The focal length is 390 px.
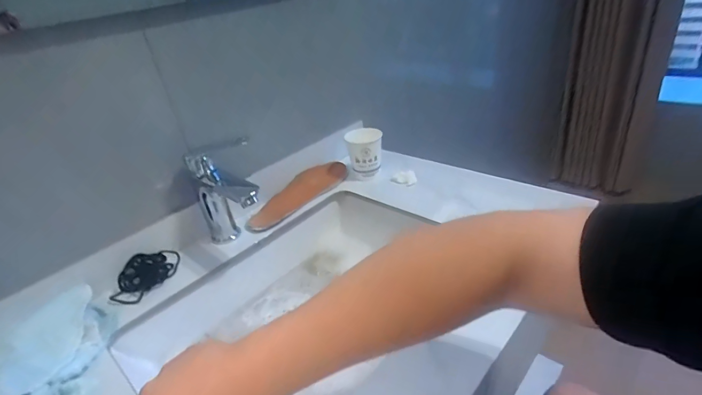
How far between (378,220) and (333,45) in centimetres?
38.4

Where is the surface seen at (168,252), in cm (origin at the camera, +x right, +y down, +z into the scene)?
(-28.6, 8.6, 60.8)

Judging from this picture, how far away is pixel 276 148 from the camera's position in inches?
39.30

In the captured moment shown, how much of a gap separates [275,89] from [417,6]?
349mm

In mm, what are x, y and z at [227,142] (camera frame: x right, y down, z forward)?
(-313, -139, 980)

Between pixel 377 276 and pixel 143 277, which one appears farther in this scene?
pixel 143 277

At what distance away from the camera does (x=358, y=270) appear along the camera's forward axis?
302 millimetres

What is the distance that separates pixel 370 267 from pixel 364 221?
432mm

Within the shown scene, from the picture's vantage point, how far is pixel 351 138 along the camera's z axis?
2.432 feet

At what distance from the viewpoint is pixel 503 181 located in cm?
70.1

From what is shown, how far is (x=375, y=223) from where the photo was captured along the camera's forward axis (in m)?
0.712

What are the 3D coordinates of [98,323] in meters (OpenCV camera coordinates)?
(-0.313, 0.157, 0.481)

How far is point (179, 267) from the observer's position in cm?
59.3

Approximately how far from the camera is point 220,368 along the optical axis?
0.936ft

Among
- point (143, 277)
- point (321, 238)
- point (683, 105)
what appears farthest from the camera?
point (683, 105)

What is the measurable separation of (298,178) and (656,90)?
1.735 metres

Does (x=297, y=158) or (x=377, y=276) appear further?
(x=297, y=158)

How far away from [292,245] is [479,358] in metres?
0.419

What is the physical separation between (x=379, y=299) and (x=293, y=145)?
742 millimetres

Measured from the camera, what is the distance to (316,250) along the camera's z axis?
0.751 metres

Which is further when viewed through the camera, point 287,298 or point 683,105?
point 683,105

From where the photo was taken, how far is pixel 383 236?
701 millimetres

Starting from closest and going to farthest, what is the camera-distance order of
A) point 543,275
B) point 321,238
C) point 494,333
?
point 543,275
point 494,333
point 321,238
